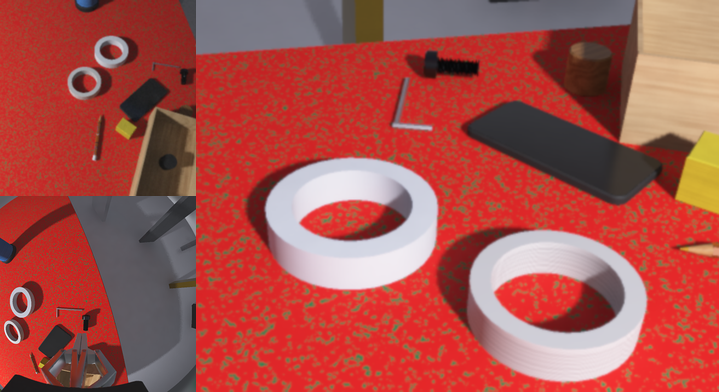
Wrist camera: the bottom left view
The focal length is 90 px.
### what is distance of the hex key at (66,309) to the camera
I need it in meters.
0.278 meters

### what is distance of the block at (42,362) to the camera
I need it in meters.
0.238 meters

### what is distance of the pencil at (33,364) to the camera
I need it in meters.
0.252 meters

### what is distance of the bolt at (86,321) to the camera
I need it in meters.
0.271 meters

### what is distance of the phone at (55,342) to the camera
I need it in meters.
0.267 meters

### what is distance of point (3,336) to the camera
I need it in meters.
0.240 meters

